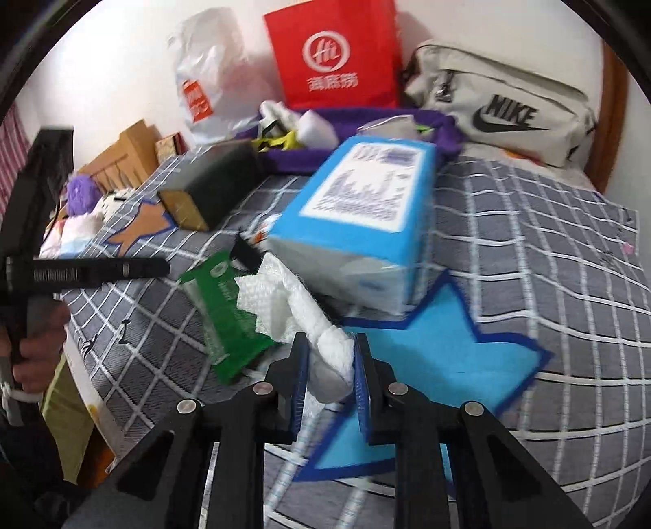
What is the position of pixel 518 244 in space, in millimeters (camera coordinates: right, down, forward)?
(160, -27, 168)

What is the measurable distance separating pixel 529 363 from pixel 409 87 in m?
0.46

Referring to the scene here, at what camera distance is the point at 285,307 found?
127 mm

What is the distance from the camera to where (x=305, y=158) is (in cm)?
27.4

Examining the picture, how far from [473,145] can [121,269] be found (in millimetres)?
468

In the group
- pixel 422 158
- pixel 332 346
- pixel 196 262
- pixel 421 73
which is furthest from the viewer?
pixel 421 73

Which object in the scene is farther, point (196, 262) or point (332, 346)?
point (196, 262)

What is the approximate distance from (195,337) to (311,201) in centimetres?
13.7

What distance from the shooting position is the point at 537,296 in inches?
5.37

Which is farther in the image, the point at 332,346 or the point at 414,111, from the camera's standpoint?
the point at 414,111

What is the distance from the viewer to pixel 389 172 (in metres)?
0.17

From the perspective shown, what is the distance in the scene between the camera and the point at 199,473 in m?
0.05

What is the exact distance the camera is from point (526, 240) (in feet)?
0.56

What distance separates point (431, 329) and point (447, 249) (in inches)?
3.00

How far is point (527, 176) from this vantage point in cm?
25.4

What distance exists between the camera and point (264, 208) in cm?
26.8

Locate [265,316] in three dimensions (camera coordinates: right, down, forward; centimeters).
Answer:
(-3.4, 2.0, 12.6)

